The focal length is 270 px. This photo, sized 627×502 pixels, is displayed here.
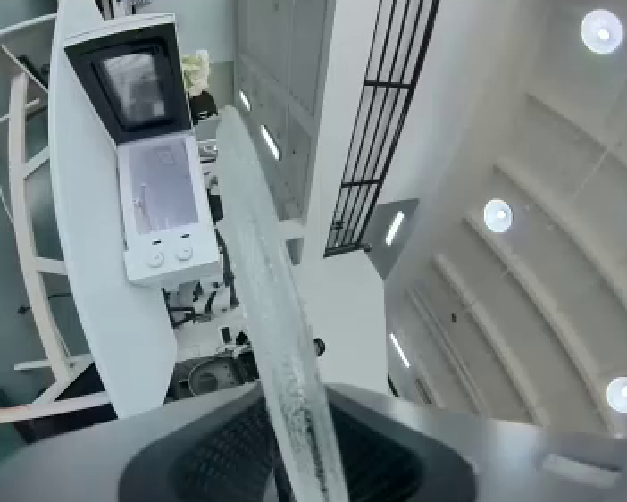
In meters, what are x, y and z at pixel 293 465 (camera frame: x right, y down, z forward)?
(-0.007, 0.085, 0.089)

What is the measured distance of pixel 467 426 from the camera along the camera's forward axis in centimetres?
6.7

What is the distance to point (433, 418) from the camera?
2.91 inches

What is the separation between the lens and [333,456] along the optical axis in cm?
8.4

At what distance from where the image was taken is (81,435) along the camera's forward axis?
54 millimetres

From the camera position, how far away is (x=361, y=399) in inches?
3.58

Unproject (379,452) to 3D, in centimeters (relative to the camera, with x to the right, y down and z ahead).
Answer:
(2.1, 6.1, 6.9)

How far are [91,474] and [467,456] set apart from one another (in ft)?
0.312

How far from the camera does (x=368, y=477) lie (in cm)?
7.2

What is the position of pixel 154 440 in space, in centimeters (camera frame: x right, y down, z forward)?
(-4.5, 5.4, 5.9)

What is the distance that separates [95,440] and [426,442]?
0.095 m

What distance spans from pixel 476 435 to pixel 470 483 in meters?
0.019

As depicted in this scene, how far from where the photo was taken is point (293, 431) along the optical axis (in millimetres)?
92

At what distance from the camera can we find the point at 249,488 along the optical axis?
0.263ft

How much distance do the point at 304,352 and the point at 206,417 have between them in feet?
0.137

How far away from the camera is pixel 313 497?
0.084m

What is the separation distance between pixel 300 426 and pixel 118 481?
2.60 inches
